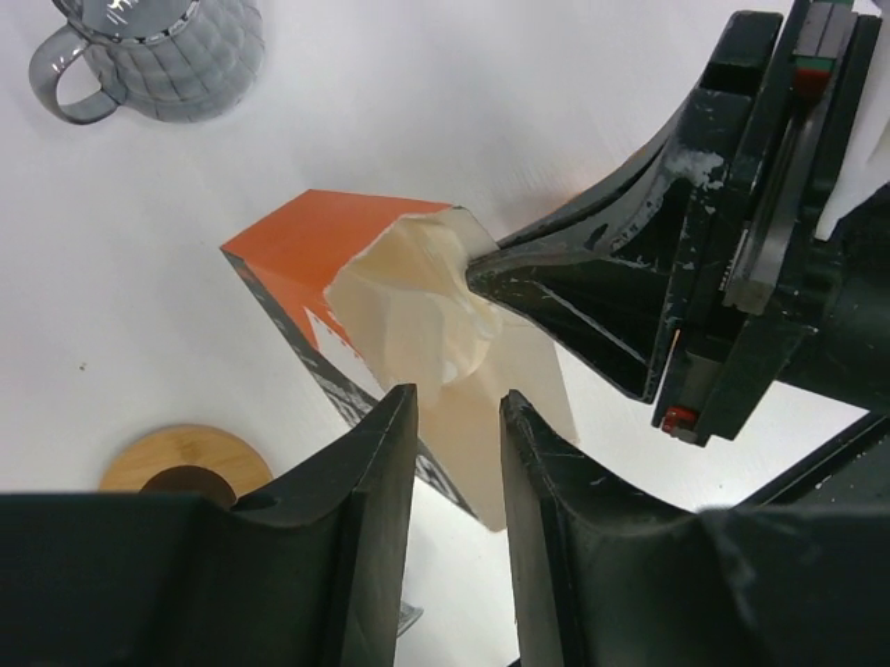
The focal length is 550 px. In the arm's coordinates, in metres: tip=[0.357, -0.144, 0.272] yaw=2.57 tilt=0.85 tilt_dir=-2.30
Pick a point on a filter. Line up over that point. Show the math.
Filter: at (419, 313)
Going straight down, the gripper lands at: (433, 380)
Error right in the image ≈ -0.005 m
Error up in the image ≈ 0.025 m
Image right, in the arm's axes = (cos(yaw), sin(yaw)) = (cos(2.57), sin(2.57)) = (-0.841, 0.541)
Image up, in the arm's axes = (-sin(yaw), cos(yaw)) = (-0.541, -0.841)
Move = error right * image right + error up * image up = -0.005 * (-0.841, 0.541) + 0.025 * (-0.541, -0.841) = (-0.009, -0.024) m
Goal = tip + move = (0.357, -0.144) + (-0.009, -0.024) = (0.348, -0.168) m
Length of the move = sqrt((-0.009)^2 + (-0.024)^2) = 0.026 m
Lined up already (within 0.02 m)? 0.026 >= 0.02, so no
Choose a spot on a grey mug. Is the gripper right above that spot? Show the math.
Grey mug: at (159, 42)
Going straight down, the gripper lands at: (433, 380)
Error right in the image ≈ -0.129 m
Error up in the image ≈ 0.167 m
Image right, in the arm's axes = (cos(yaw), sin(yaw)) = (cos(2.57), sin(2.57)) = (-0.841, 0.541)
Image up, in the arm's axes = (-sin(yaw), cos(yaw)) = (-0.541, -0.841)
Move = error right * image right + error up * image up = -0.129 * (-0.841, 0.541) + 0.167 * (-0.541, -0.841) = (0.018, -0.210) m
Goal = tip + move = (0.357, -0.144) + (0.018, -0.210) = (0.375, -0.354) m
Length of the move = sqrt(0.018^2 + (-0.210)^2) = 0.211 m
Lined up (within 0.02 m)? 0.211 >= 0.02, so no
